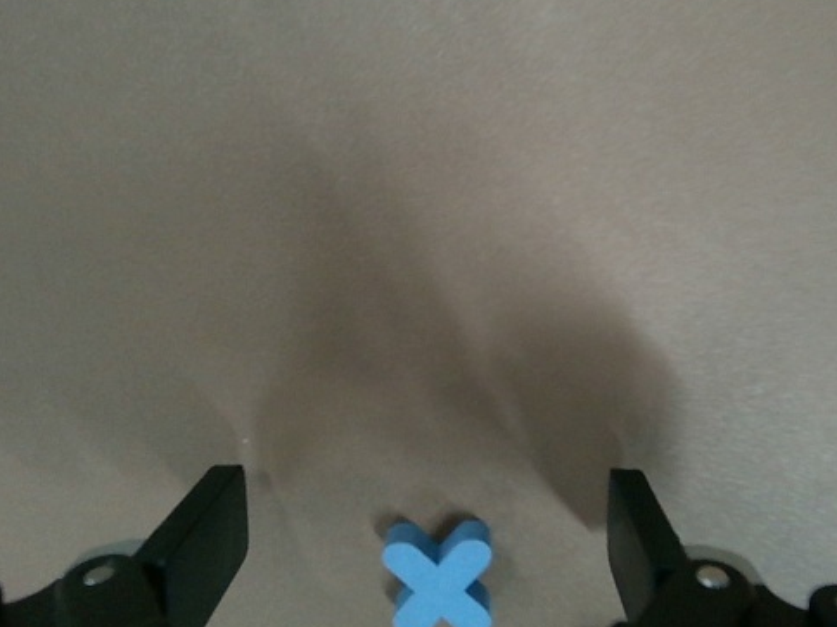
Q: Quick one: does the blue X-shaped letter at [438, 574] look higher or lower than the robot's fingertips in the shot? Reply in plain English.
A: The blue X-shaped letter at [438, 574] is lower in the shot.
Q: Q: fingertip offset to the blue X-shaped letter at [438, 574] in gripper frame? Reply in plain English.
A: 0.004 m right, 0.007 m down and 0.017 m back in the hand's frame.
